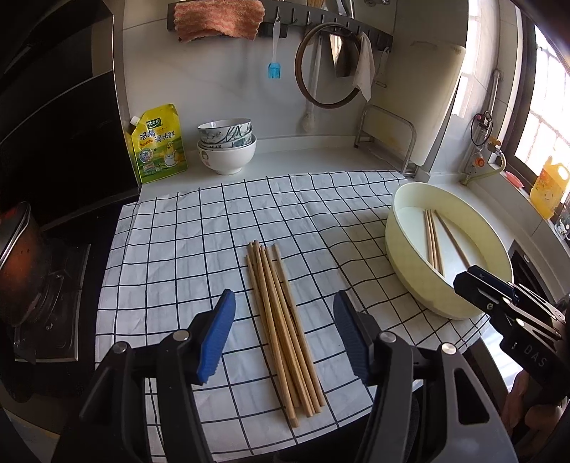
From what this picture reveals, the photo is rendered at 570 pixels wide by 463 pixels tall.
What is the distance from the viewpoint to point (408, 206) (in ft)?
1.343

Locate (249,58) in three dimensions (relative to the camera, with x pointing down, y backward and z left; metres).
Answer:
(-0.432, -0.386, 0.083)

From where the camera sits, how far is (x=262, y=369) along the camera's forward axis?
0.212 meters

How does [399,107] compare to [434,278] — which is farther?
[399,107]

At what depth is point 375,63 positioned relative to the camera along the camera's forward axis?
1.448ft

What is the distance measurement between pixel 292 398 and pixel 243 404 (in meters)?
0.053

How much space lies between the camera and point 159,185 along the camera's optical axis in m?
0.446

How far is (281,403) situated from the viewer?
185 mm

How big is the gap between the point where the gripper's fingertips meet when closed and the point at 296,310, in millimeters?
145

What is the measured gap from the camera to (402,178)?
503 mm

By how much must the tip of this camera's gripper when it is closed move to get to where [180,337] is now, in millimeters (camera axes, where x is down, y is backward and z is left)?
(3, 59, 40)

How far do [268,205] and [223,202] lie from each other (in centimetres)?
8.6

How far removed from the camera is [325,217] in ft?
1.294

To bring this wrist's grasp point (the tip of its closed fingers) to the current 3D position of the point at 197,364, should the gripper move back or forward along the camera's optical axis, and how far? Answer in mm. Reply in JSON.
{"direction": "back", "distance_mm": 67}

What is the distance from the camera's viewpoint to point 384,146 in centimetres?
63.2

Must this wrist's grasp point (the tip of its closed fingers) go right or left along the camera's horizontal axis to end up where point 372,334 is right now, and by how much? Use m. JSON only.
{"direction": "right", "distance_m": 0.036}

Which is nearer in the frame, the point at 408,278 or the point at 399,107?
the point at 408,278

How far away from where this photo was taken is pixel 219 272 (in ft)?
0.978

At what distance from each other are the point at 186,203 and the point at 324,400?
0.394 m

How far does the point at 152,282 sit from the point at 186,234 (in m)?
0.103

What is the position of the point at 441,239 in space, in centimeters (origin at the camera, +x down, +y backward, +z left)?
(0.1, -34.9, -30.8)

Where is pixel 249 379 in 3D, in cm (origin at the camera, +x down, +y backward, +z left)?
(15.4, -20.2, 3.8)

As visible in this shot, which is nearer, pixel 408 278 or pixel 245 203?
pixel 408 278

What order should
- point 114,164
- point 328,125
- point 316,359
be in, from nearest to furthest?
point 316,359
point 114,164
point 328,125

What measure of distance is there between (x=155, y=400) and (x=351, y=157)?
0.720m

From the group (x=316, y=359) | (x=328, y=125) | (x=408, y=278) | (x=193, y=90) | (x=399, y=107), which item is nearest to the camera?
(x=316, y=359)

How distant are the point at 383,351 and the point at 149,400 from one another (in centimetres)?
25.1
